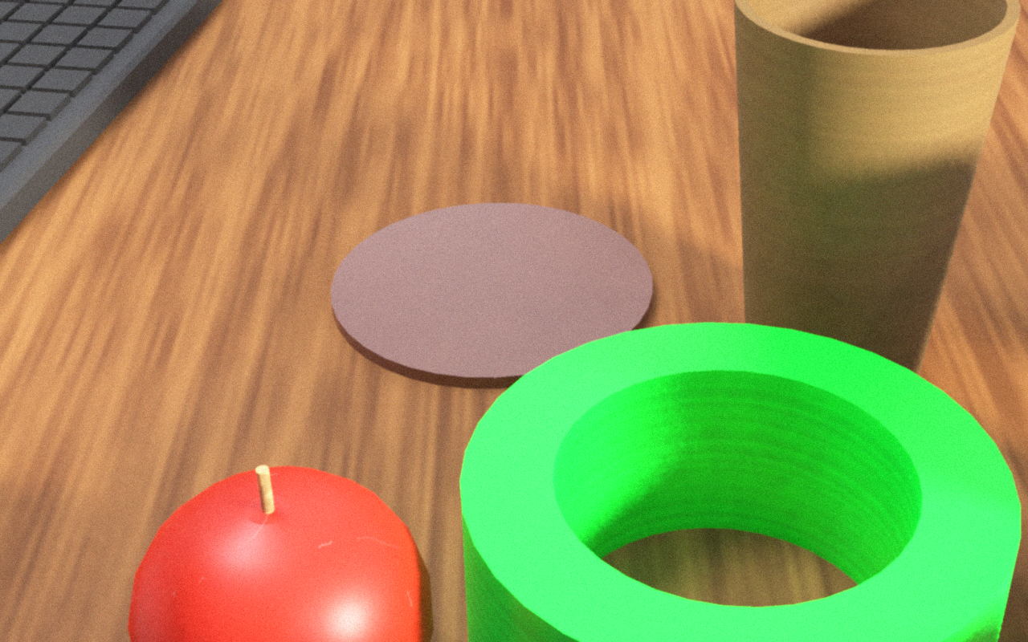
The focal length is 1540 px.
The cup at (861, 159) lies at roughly 36.1 cm from the camera.
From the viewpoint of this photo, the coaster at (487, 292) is 46.1 cm away.
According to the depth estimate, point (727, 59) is 60.4 cm from the camera.
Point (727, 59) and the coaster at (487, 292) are 19.4 cm apart.
